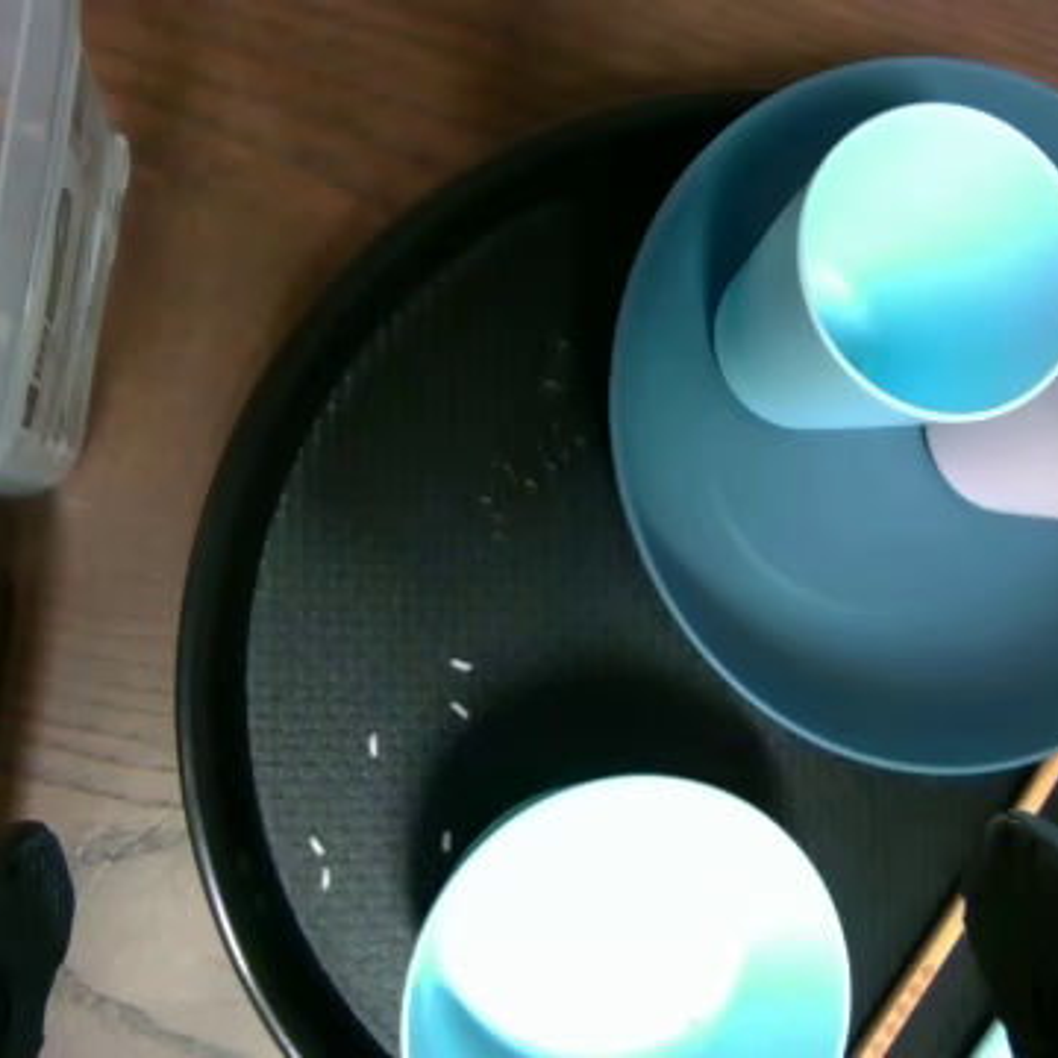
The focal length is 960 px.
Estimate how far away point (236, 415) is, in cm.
28.0
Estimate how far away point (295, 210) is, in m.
0.286
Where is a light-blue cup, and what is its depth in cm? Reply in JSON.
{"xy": [903, 310], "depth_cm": 27.5}
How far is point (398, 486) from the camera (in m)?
0.284
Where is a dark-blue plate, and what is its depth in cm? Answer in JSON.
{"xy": [947, 633], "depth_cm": 30.3}
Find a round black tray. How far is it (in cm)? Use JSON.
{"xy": [412, 548], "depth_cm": 28.4}
